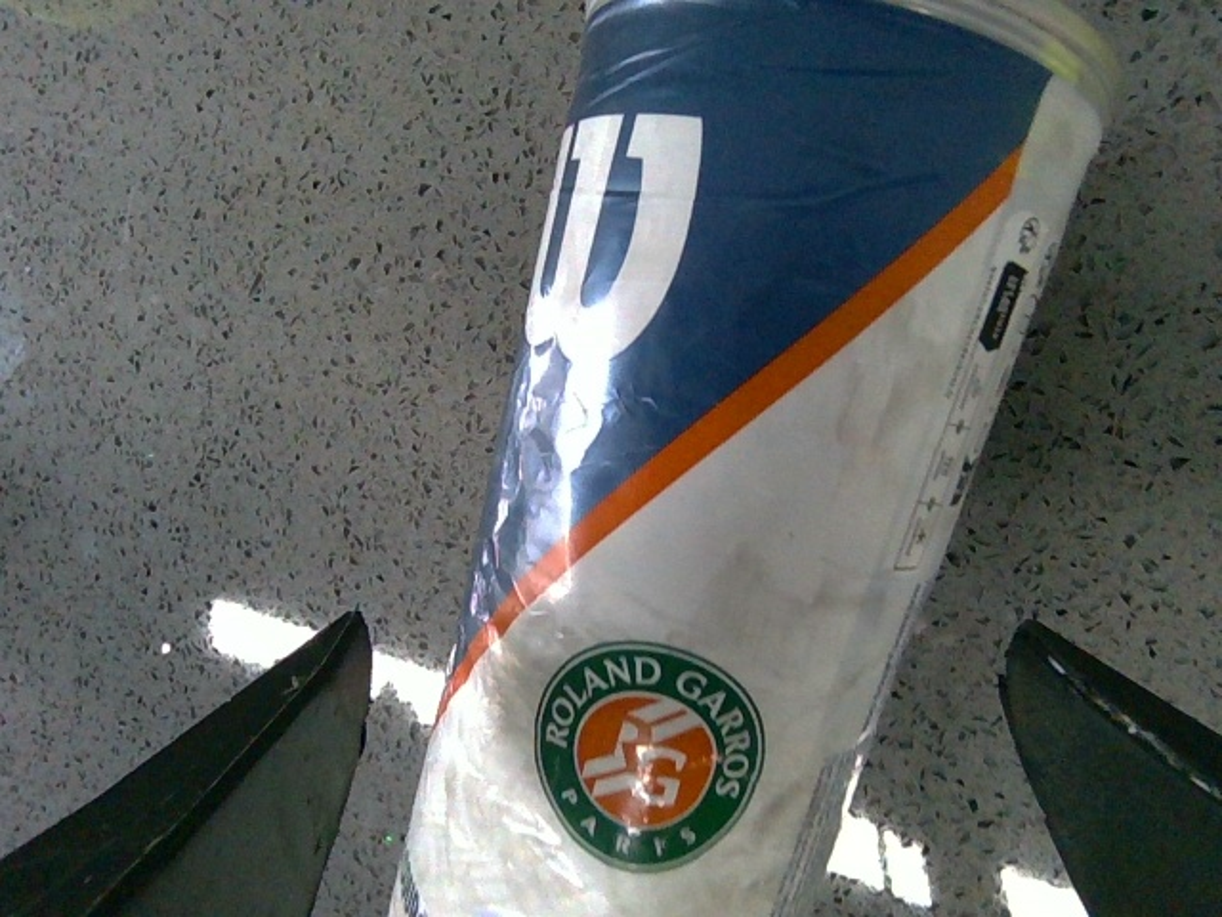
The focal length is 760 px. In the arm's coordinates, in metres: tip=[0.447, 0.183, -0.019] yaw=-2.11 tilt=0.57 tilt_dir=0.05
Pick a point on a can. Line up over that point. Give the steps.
Can: pixel (812, 199)
Where the gripper would land: (671, 638)
Gap right in the image ≈ 0.018 m
Gap up in the image ≈ 0.052 m
Image right, in the arm's axes = (cos(yaw), sin(yaw)) = (cos(-2.11), sin(-2.11)) = (-0.513, -0.858)
Image up, in the arm's axes = (-sin(yaw), cos(yaw)) = (0.858, -0.513)
Move = gap right × image right + gap up × image up = 0.018 × (-0.513, -0.858) + 0.052 × (0.858, -0.513) = (0.035, -0.042) m
Target = tip + move = (0.447, 0.183) + (0.035, -0.042) = (0.482, 0.141) m
Length of the move = √(0.035² + (-0.042)²) = 0.055 m
Lined up to begin with (within 0.02 m)? 0.055 ≥ 0.02, so no
